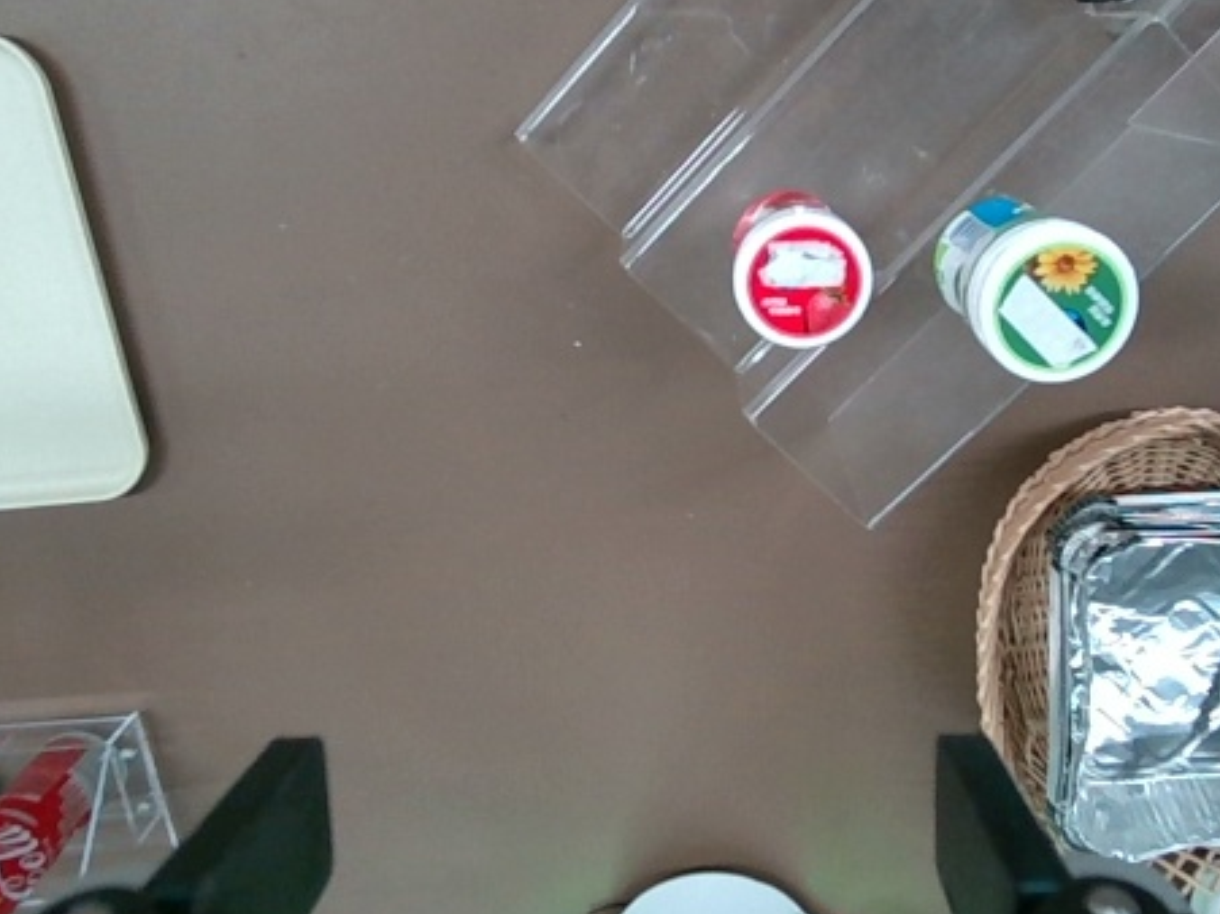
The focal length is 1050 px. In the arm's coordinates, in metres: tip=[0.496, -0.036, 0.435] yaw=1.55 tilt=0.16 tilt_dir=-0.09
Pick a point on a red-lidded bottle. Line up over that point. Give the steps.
Red-lidded bottle: pixel (799, 266)
Where the gripper would land: (695, 261)
Error right in the picture: about 0.045 m
Error up in the picture: about 0.023 m
Picture right, in the arm's axes = (cos(yaw), sin(yaw)) = (cos(1.55), sin(1.55)) = (0.021, 1.000)
Picture up, in the arm's axes = (-sin(yaw), cos(yaw)) = (-1.000, 0.021)
Move = error right * picture right + error up * picture up = 0.045 * (0.021, 1.000) + 0.023 * (-1.000, 0.021) = (-0.022, 0.045) m
Goal = tip + move = (0.496, -0.036) + (-0.022, 0.045) = (0.474, 0.009) m
Distance to move = sqrt((-0.022)^2 + 0.045^2) = 0.050 m
Lined up already (within 0.02 m)? 0.050 >= 0.02, so no
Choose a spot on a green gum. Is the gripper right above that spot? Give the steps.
Green gum: pixel (1040, 285)
Where the gripper would land: (695, 261)
Error right in the picture: about 0.121 m
Error up in the picture: about 0.026 m, ignoring height (the point only appears below the landing spot because of the viewpoint)
Picture right, in the arm's axes = (cos(yaw), sin(yaw)) = (cos(1.55), sin(1.55)) = (0.021, 1.000)
Picture up, in the arm's axes = (-sin(yaw), cos(yaw)) = (-1.000, 0.021)
Move = error right * picture right + error up * picture up = 0.121 * (0.021, 1.000) + 0.026 * (-1.000, 0.021) = (-0.023, 0.122) m
Goal = tip + move = (0.496, -0.036) + (-0.023, 0.122) = (0.473, 0.086) m
Distance to move = sqrt((-0.023)^2 + 0.122^2) = 0.124 m
Lined up (within 0.02 m)? 0.124 >= 0.02, so no
